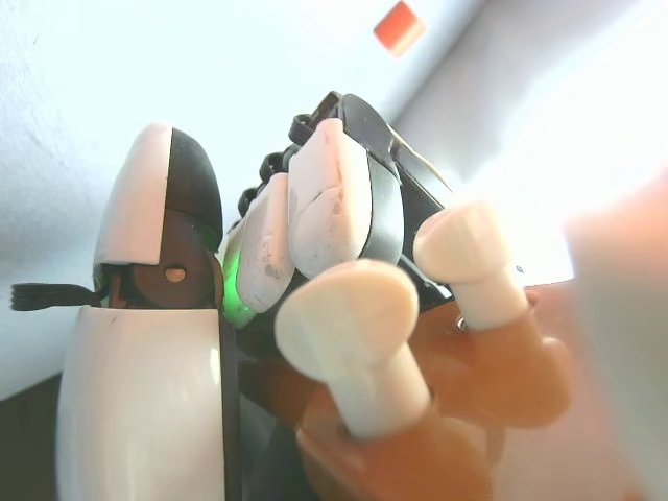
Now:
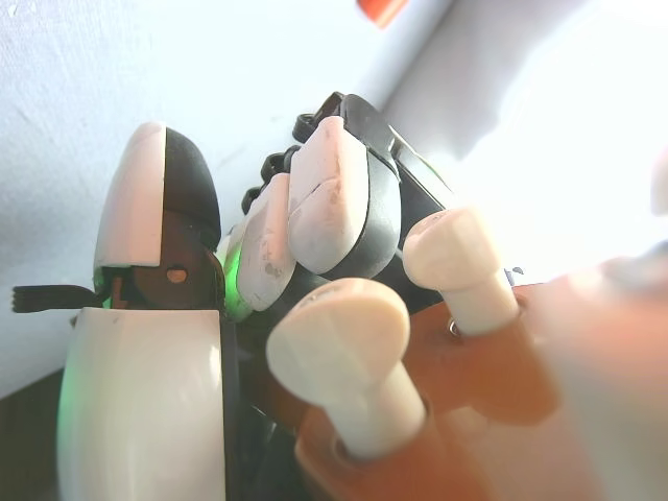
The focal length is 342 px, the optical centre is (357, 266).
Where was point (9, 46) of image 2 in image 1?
[25, 74]
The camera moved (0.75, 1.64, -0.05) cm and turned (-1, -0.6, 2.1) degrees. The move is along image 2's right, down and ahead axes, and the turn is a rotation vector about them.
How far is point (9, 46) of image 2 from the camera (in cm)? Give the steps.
Match in image 1: (25, 74)
Lens distortion: too large to triangulate
Depth ≈ 14.8 cm
